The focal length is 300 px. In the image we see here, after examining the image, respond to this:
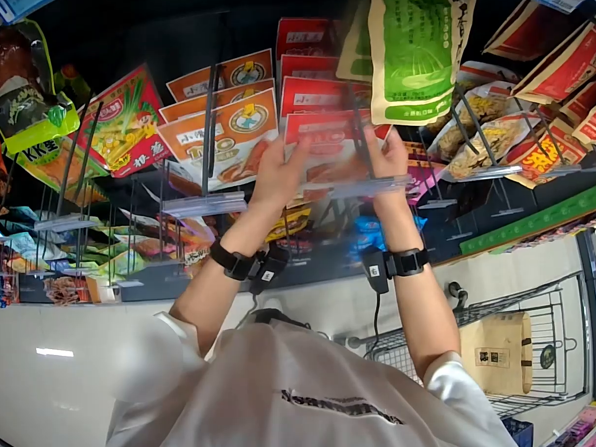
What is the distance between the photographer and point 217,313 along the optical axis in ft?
1.286

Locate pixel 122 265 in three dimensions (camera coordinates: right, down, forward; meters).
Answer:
(-0.662, 0.162, 0.983)

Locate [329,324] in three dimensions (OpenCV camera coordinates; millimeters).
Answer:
(142, 497, 1419)

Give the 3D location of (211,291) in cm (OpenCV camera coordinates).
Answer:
(-11.4, 8.8, 37.5)

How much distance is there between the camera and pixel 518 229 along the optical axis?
0.693 metres

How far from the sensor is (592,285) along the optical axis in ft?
5.012

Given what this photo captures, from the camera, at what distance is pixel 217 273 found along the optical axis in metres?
0.378

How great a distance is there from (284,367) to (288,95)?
352 mm

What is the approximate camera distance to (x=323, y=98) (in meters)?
0.402

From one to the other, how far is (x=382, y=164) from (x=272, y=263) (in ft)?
0.681

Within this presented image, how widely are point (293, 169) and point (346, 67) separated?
144 millimetres

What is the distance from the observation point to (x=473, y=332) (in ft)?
3.380

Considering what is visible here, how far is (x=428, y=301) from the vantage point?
1.263 ft

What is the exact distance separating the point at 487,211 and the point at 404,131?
48.3 centimetres

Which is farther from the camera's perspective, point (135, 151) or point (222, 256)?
point (135, 151)

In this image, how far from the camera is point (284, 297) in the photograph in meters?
1.477

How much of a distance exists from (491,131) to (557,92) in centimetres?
15.7

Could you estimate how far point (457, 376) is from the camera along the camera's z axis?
1.055 ft

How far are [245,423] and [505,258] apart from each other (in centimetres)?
197.1
